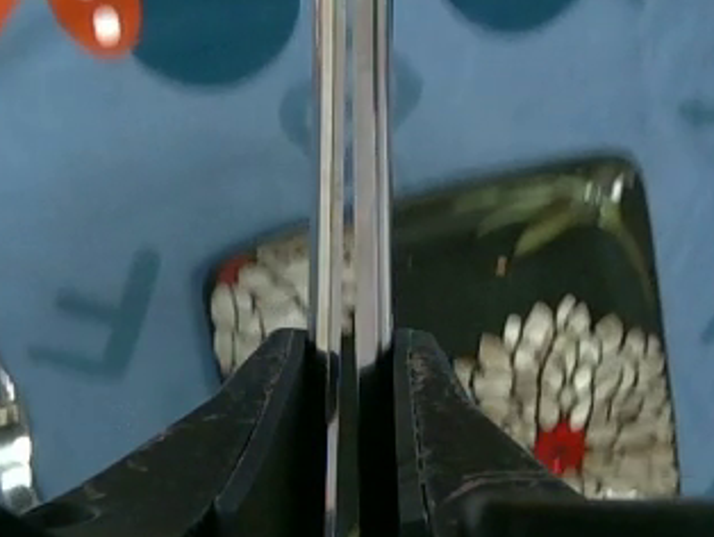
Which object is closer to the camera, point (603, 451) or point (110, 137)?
point (110, 137)

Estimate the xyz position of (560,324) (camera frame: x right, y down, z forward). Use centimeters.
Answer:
(9.1, 2.5, 39.8)

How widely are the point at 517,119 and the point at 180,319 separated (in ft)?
0.537

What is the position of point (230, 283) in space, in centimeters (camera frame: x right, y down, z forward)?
(-4.7, 0.5, 33.9)

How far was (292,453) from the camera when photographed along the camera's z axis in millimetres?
113

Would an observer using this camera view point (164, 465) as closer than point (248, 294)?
Yes

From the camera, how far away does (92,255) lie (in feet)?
1.137

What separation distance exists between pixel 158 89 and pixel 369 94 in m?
0.218

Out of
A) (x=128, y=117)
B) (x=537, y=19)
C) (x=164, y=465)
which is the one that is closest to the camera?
(x=164, y=465)

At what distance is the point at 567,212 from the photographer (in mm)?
375

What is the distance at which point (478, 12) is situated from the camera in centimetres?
36.5

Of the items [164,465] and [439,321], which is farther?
[439,321]

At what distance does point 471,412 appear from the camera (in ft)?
0.342

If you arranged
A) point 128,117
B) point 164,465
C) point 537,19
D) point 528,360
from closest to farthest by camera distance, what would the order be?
point 164,465 → point 128,117 → point 537,19 → point 528,360

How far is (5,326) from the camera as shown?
0.344m

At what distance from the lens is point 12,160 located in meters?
0.332

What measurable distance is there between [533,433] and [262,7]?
0.222 meters

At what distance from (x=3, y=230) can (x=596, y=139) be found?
0.814 feet

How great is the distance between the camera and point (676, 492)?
0.422 meters

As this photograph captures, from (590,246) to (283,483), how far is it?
302 mm

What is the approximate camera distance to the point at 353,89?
141mm

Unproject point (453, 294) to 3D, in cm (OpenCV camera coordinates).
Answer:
(4.1, 1.1, 38.0)
